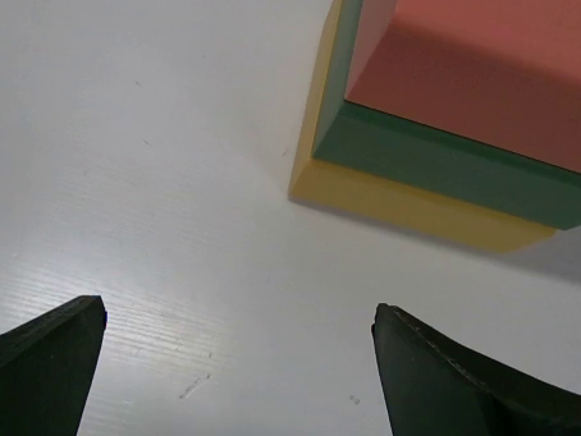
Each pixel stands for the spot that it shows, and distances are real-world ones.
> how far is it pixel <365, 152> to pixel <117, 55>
24.5 centimeters.
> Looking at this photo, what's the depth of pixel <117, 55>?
43.4 centimeters.
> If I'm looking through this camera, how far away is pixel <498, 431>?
7.4 centimeters.
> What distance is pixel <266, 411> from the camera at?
36.9 centimeters.
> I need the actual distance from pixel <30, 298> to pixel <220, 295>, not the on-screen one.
14.2 centimeters.
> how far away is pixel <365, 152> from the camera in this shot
32.6 centimeters.
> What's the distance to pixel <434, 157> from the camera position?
31.6 centimeters.
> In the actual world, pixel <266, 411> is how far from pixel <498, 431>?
32.0 centimeters.
